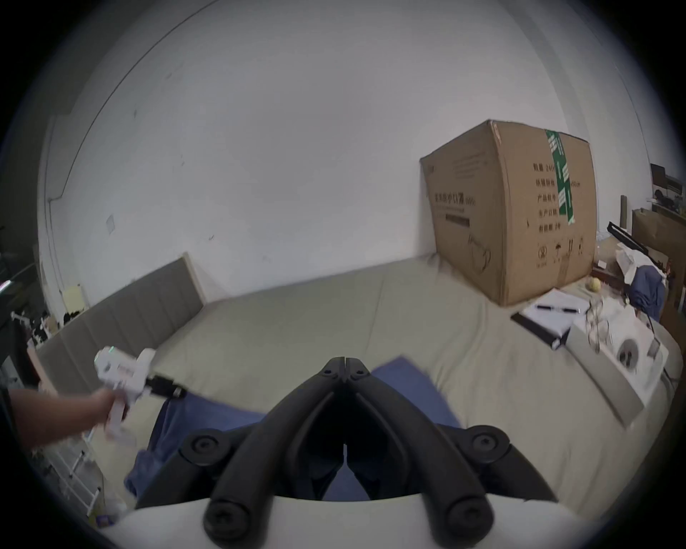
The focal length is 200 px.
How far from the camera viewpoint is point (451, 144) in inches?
20.98

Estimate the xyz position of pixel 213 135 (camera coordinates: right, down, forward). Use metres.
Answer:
(-0.759, -0.823, 0.853)

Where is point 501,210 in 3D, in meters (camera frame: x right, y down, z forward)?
(0.396, -0.161, 0.390)

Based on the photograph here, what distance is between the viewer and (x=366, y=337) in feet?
1.70

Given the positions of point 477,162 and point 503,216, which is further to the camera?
point 477,162

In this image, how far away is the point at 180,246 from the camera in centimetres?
110.3

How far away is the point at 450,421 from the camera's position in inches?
9.48

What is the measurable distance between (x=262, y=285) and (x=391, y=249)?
0.77m

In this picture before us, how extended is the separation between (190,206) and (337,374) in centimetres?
141.5

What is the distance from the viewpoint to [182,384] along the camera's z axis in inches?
17.39

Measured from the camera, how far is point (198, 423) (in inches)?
11.97

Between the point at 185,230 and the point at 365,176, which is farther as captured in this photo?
the point at 185,230

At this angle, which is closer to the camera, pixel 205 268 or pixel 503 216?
pixel 503 216

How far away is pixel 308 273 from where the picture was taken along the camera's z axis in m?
1.11

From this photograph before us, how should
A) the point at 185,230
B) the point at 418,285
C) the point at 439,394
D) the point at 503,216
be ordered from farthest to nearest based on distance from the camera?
the point at 185,230
the point at 418,285
the point at 503,216
the point at 439,394

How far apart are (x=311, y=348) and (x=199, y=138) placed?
4.411 ft

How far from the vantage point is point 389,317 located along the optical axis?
573 millimetres

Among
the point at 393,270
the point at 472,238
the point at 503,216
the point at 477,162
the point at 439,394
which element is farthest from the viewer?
the point at 393,270

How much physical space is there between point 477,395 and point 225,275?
4.373ft

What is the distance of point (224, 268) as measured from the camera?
113.7 cm

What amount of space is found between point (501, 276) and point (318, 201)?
0.85 metres

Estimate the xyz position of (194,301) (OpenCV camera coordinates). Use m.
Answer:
(-0.962, 0.174, 1.086)

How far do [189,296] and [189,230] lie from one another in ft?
1.41
